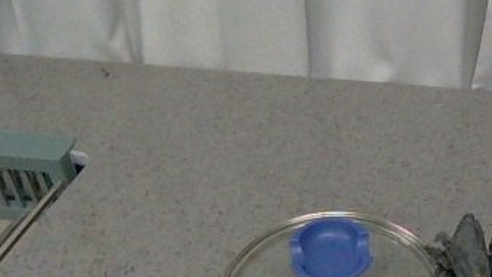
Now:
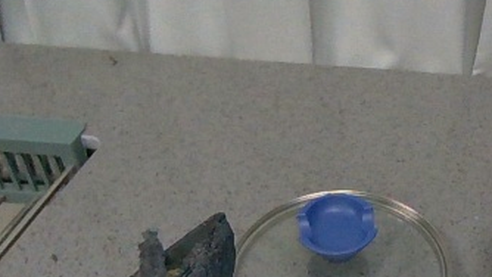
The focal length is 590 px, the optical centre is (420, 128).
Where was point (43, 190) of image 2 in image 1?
[30, 207]
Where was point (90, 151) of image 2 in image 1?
[79, 167]
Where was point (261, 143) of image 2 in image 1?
[255, 160]
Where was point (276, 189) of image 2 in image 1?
[269, 209]
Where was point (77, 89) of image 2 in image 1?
[67, 101]
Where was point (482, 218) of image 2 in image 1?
hidden
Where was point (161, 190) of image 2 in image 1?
[150, 210]
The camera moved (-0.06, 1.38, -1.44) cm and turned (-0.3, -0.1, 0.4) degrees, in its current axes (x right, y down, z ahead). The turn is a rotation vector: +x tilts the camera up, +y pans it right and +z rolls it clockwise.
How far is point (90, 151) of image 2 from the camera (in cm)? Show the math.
Same point in image 1: (79, 167)
Lens distortion: small
With the camera's turn undone = (79, 167) rotated by (0.3, 0.1, -0.4) degrees = (81, 166)
Parallax in y = 166 − 151 = 15 px
Pixels from centre = 166 − 128 = 38 px
Depth = (focal length × move down − pixels from centre × move ahead) ÷ parallax = (590 × 1.38 − 38 × (-1.44)) ÷ 15 = (814.2 − (-54.72)) ÷ 15 = 868.92 ÷ 15 = 57.9 cm
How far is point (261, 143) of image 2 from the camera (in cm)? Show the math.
Same point in image 1: (255, 160)
Lens distortion: small
With the camera's turn undone = (255, 160) rotated by (0.3, 0.1, -0.4) degrees = (256, 158)
Parallax in y = 158 − 143 = 15 px
Pixels from centre = 158 − 128 = 30 px
Depth = (focal length × move down − pixels from centre × move ahead) ÷ parallax = (590 × 1.38 − 30 × (-1.44)) ÷ 15 = (814.2 − (-43.2)) ÷ 15 = 857.4 ÷ 15 = 57.2 cm
